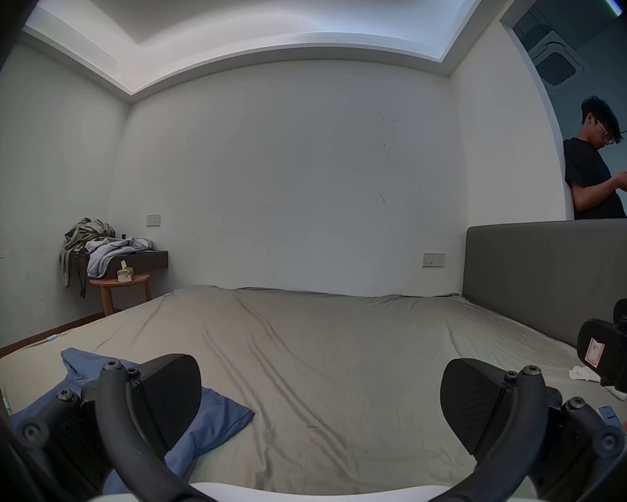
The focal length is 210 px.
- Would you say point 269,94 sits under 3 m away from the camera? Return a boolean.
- True
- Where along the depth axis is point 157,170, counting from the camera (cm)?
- 145.8 cm
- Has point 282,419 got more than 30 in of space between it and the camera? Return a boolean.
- False
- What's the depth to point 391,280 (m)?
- 1.369 m
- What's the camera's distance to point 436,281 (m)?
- 1.341 m
